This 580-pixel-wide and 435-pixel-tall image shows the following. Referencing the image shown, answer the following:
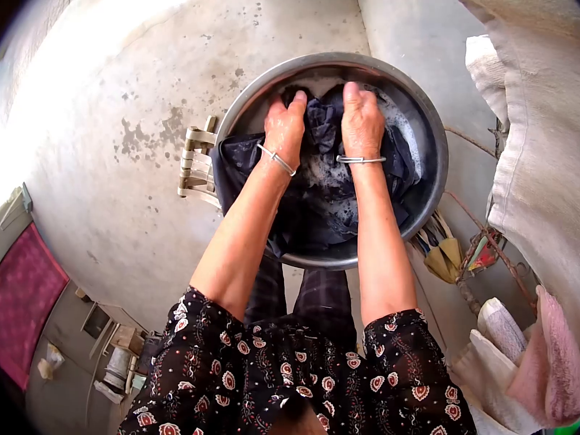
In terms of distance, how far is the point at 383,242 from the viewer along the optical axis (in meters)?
0.263

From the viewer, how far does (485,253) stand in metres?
0.280

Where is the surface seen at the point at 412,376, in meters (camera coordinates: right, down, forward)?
(0.118, 0.160, 0.156)

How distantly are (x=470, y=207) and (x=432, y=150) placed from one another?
20.6cm

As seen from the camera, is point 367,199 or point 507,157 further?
point 367,199

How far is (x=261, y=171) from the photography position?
0.853 feet

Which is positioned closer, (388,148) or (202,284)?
(202,284)

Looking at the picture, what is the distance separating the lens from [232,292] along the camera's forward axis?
25.3 centimetres

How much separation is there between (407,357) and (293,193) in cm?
28.9

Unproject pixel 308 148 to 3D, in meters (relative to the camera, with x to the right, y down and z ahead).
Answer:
(0.025, -0.098, 0.307)

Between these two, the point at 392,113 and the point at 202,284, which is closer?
the point at 202,284

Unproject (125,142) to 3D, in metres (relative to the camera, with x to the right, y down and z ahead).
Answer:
(-0.896, -0.395, 0.918)

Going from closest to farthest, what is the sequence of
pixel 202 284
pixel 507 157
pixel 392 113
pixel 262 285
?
pixel 507 157 → pixel 202 284 → pixel 392 113 → pixel 262 285

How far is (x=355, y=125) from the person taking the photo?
0.845 ft

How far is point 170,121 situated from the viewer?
2.840ft

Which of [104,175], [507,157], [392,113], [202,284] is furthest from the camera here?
[104,175]

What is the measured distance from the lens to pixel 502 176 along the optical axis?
0.130m

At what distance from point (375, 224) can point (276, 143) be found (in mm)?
158

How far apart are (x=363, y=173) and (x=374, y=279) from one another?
5.43 inches

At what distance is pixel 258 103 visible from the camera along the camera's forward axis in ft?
0.969

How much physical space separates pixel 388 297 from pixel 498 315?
5.89 inches

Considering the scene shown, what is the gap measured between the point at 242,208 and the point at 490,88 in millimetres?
301

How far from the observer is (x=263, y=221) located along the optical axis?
10.59 inches
